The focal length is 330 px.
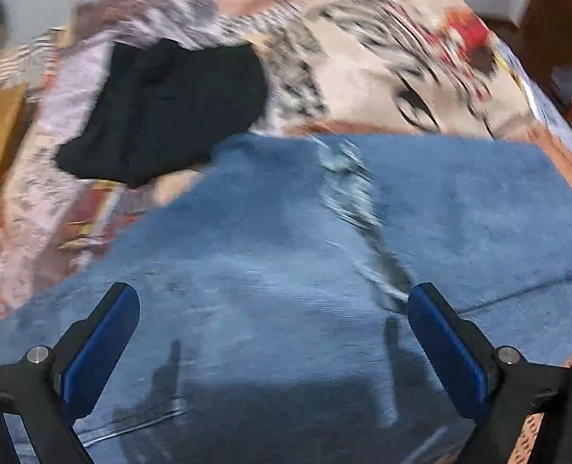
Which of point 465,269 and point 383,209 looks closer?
point 465,269

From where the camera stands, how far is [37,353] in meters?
0.062

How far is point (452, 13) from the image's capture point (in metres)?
0.420

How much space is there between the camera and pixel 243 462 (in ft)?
0.404

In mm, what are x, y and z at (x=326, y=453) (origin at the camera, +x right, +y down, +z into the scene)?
(18, 99, 118)

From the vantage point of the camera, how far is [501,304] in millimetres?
148

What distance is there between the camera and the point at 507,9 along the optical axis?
1.475 m

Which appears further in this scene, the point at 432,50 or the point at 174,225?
the point at 432,50

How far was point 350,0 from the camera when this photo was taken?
1.267 ft

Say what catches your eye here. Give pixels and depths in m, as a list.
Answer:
- black garment (166, 108): 0.372 m

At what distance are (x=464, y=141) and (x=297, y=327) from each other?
199 mm

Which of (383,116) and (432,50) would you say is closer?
(383,116)

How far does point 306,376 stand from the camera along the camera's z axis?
14.3 cm

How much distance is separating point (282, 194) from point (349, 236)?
5.3 cm

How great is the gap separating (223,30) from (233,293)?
0.465m

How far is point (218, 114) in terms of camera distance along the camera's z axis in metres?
0.352

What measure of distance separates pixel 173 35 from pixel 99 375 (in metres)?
0.538

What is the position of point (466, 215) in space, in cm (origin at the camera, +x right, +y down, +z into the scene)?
(11.8, -0.8, 18.9)
